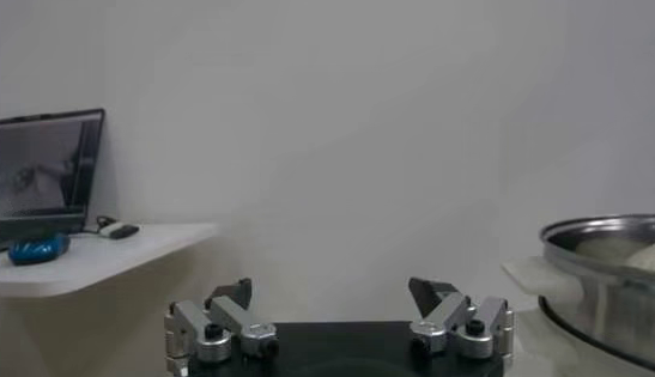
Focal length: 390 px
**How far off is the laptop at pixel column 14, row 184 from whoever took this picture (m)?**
0.742 metres

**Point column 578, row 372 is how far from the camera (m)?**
0.331 metres

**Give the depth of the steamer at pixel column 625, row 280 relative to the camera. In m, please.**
0.284 metres

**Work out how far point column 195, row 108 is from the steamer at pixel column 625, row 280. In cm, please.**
67.7 centimetres

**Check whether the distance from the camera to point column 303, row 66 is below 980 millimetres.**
yes

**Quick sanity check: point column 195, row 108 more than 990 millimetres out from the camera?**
no

